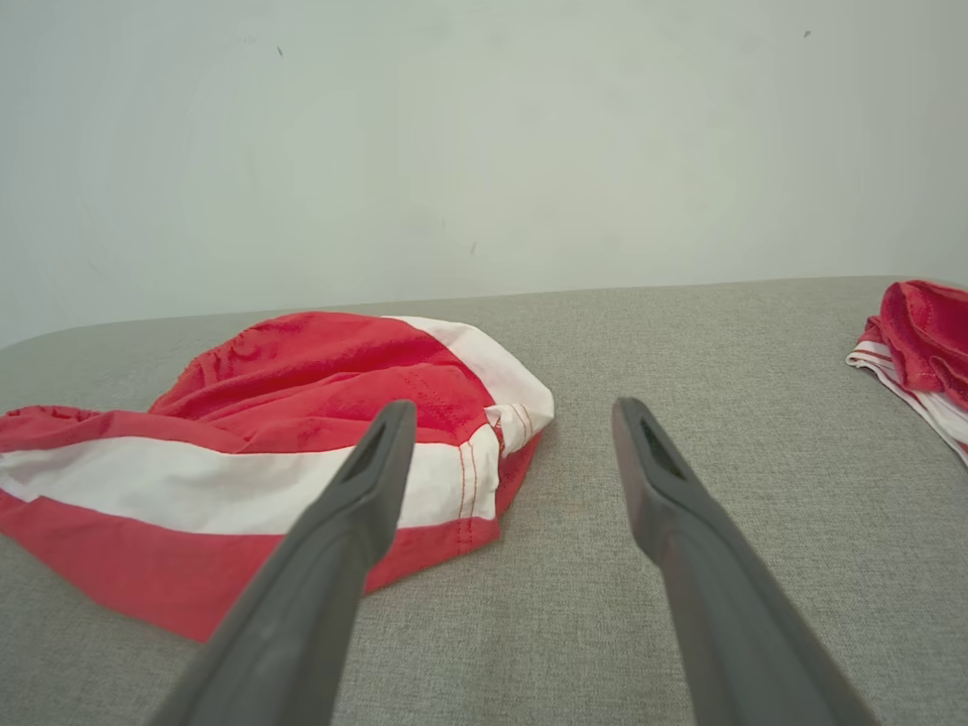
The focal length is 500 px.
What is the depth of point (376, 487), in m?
0.084
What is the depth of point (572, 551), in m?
0.214
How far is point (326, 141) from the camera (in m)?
0.602
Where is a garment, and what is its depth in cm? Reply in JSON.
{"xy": [268, 443], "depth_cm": 21.4}
